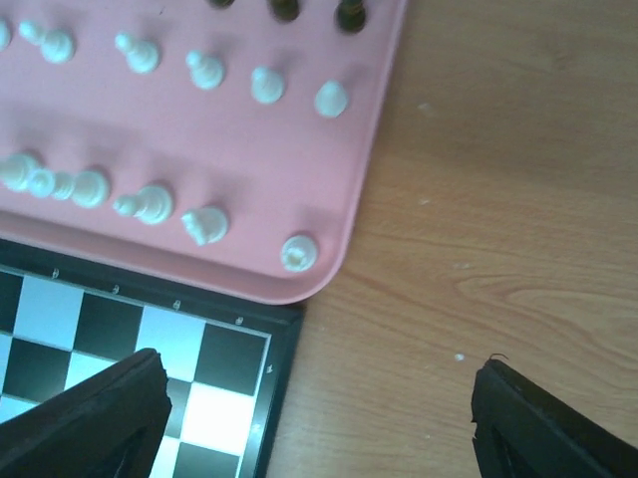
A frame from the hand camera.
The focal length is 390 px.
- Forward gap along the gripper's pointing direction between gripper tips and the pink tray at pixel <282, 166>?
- I'd say 12.3 centimetres.
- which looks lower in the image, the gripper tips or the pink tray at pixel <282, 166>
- In the image, the gripper tips appear lower than the pink tray at pixel <282, 166>.
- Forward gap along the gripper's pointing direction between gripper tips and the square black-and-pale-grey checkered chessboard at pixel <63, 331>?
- I'd say 8.1 centimetres.
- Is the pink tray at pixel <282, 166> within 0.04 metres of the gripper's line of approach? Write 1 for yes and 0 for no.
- 1
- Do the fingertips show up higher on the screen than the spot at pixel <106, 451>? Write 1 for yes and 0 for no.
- 1.
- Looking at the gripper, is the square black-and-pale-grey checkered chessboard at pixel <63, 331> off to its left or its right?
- My answer: left.
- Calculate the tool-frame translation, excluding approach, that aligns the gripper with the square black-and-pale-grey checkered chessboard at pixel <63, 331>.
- Move the gripper 13.1 centimetres to the left and 5.4 centimetres down.
